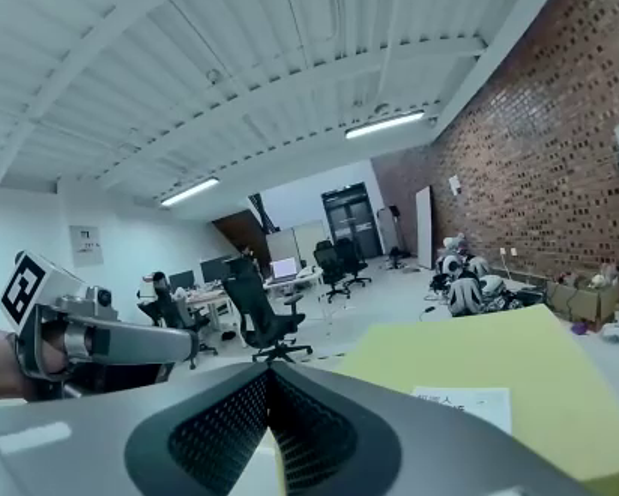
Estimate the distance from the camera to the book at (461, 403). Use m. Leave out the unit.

0.33

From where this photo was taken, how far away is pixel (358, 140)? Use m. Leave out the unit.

4.04

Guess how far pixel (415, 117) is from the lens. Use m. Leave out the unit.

2.97

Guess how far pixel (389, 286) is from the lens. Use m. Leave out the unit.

4.29

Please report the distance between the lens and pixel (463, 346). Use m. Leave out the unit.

0.53

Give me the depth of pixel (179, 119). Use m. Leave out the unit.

2.22

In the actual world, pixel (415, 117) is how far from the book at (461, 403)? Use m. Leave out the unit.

3.62

